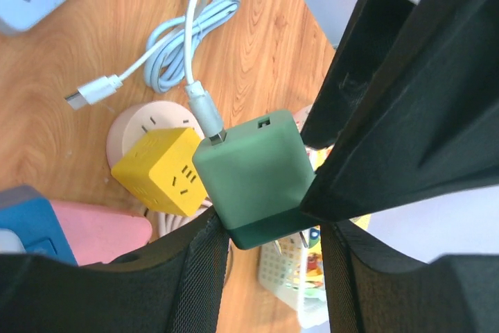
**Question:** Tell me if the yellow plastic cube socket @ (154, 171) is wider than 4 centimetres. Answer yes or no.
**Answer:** Yes.

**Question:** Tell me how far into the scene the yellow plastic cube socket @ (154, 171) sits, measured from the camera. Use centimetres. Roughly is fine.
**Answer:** Estimated at 23 centimetres.

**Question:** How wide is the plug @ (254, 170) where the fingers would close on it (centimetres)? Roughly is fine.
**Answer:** It measures about 4 centimetres.

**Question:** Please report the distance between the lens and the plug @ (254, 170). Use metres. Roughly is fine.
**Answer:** 0.11 metres from the camera.

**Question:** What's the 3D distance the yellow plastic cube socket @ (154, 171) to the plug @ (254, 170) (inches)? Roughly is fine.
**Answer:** I get 6 inches.

